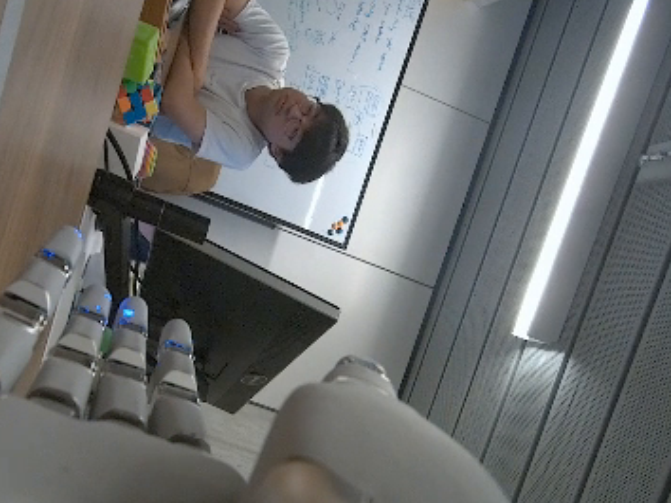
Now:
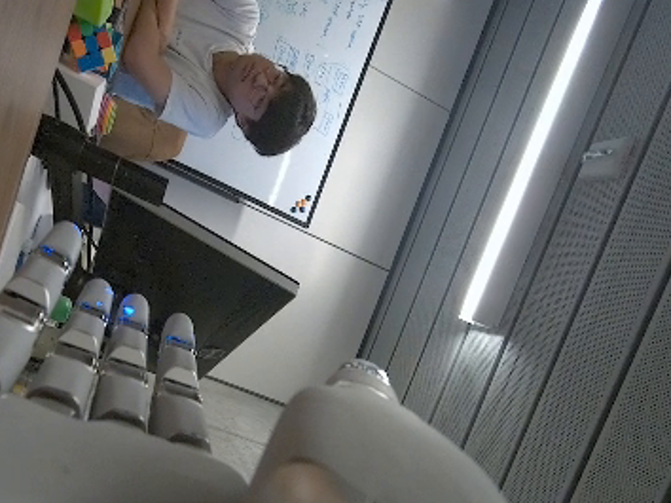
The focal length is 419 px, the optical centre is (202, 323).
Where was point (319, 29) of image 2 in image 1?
[348, 55]
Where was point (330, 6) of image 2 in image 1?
[358, 32]
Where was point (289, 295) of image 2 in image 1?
[329, 320]
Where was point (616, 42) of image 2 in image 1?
[669, 40]
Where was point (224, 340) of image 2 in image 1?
[266, 367]
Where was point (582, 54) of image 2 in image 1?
[631, 55]
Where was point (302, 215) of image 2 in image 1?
[339, 236]
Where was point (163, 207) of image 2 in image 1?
[206, 243]
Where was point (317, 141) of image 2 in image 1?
[351, 163]
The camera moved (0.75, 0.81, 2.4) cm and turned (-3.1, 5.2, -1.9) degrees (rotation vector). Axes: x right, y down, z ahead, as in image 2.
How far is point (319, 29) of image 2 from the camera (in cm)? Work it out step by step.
Match in image 1: (348, 55)
Lens distortion: small, but non-square pixels can throw off triangulation
Depth by eye ~ 194.2 cm
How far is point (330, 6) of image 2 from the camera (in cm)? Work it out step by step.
Match in image 1: (358, 32)
Lens distortion: small, but non-square pixels can throw off triangulation
Depth by eye ~ 193.6 cm
